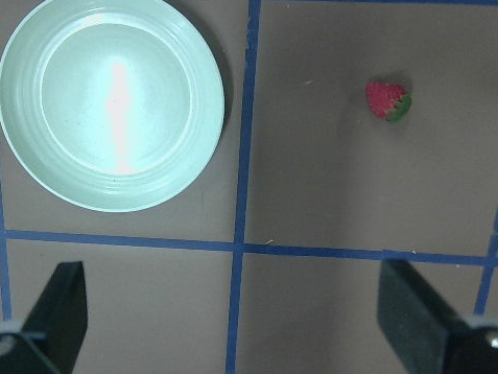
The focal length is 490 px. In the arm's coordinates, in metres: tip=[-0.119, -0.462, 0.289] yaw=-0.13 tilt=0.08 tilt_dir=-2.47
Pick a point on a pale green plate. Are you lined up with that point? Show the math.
Pale green plate: at (112, 103)
Where the gripper would land: (233, 111)
Offset right in the image ~ -0.108 m
Offset up in the image ~ 0.009 m
Image right, in the arm's axes = (cos(yaw), sin(yaw)) = (cos(-0.13), sin(-0.13)) = (0.992, -0.130)
Image up, in the arm's axes = (-sin(yaw), cos(yaw)) = (0.130, 0.992)
Move = offset right * image right + offset up * image up = -0.108 * (0.992, -0.130) + 0.009 * (0.130, 0.992) = (-0.106, 0.023) m
Goal = tip + move = (-0.119, -0.462) + (-0.106, 0.023) = (-0.225, -0.439) m
Length of the move = sqrt((-0.106)**2 + 0.023**2) = 0.108 m
Lined up (within 0.02 m)? 0.108 >= 0.02, so no
